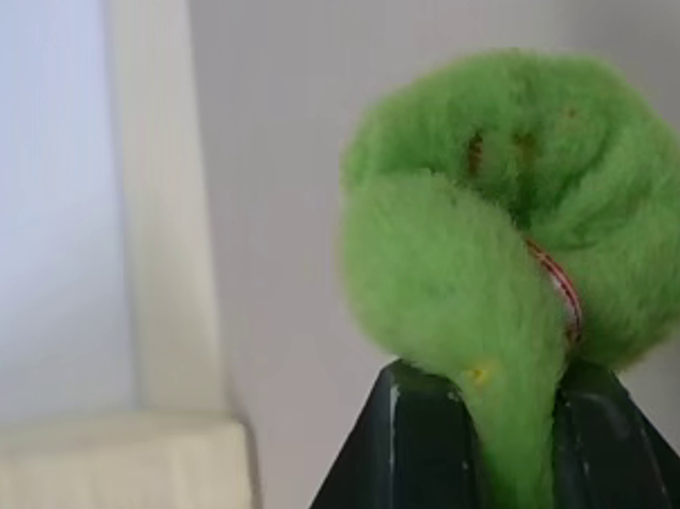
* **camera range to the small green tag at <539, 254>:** 8.9 centimetres
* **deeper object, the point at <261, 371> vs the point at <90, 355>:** the point at <90, 355>
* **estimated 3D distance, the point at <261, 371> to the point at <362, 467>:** 29.6 centimetres
